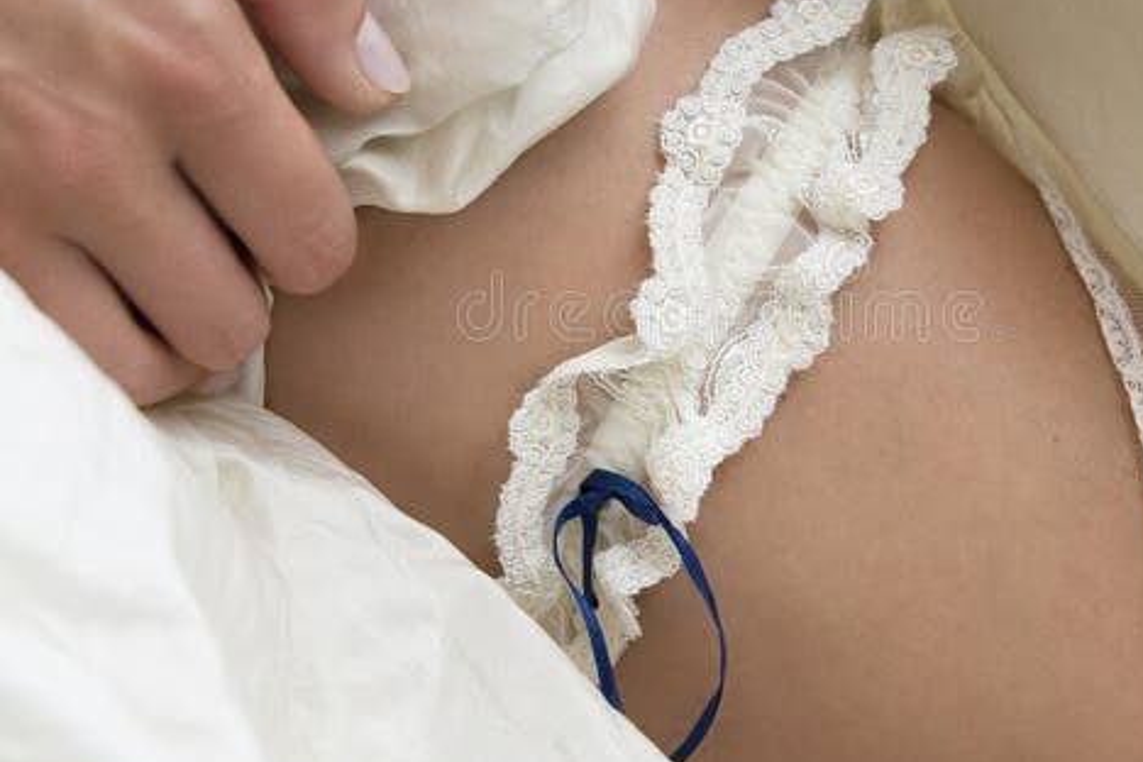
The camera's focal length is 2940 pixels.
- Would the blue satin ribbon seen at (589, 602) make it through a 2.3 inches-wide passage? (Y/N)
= Y.
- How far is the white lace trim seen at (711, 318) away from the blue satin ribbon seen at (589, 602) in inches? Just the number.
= 2.3
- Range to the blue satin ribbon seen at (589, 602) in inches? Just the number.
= 22.4
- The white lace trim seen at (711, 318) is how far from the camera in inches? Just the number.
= 22.4
